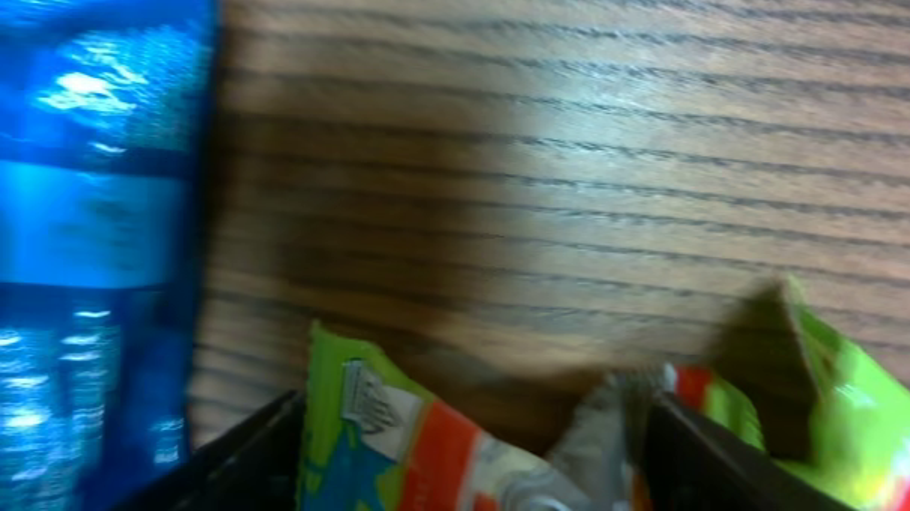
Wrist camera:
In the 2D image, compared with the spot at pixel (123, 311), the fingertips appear lower.
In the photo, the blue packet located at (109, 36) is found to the left of the gripper.
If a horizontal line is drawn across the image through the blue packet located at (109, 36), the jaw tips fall below it.
